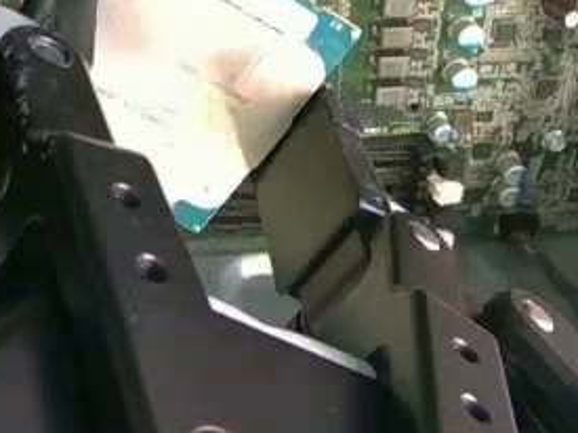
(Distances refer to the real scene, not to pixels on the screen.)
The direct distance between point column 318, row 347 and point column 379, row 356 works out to 9 mm.
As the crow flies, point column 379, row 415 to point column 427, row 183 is 202 mm.
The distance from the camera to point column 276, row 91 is 153 mm.
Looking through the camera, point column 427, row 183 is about 293 mm away.
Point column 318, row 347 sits 102 mm from the camera.
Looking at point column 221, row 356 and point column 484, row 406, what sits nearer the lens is point column 221, row 356.
